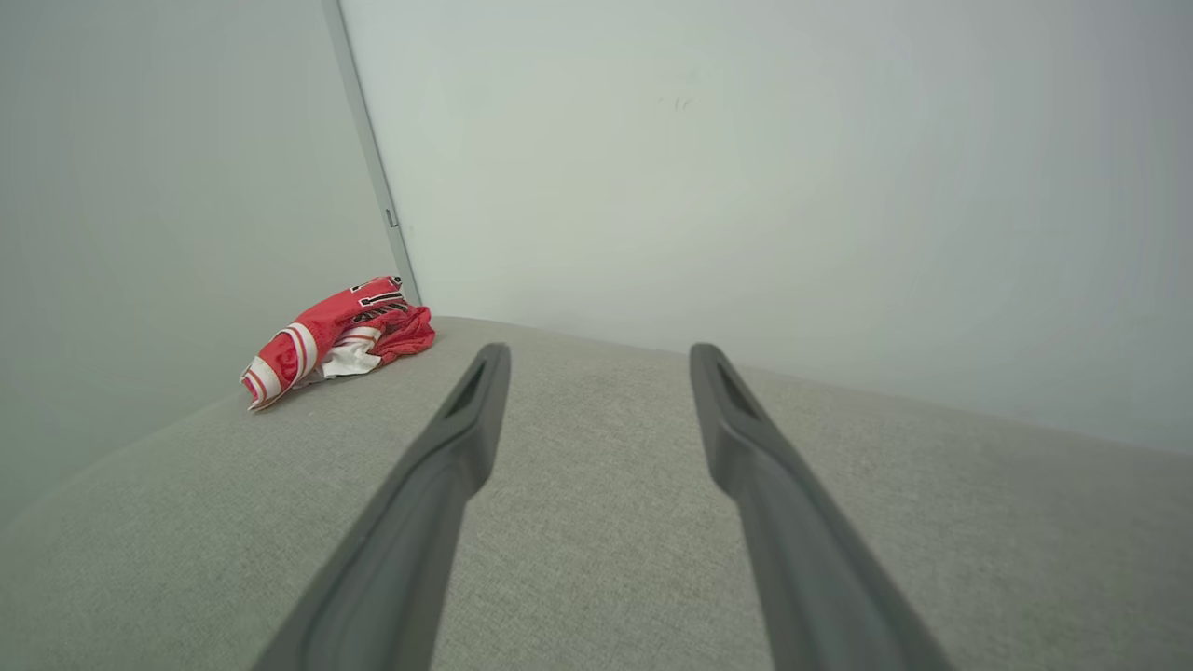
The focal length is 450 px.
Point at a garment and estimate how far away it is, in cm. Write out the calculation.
Position in the image: (362, 329)
Endpoints: (317, 303), (344, 374)
Size in pixels = √((344 − 317)² + (374 − 303)²) = 76 px
Physical size ≈ 8.5 cm
Distance = focal length × physical size / size in pixels = 450 × 8.5 / 76 = 50.3 cm
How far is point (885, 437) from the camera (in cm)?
32.5
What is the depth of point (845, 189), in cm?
49.8
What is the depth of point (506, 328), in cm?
60.9
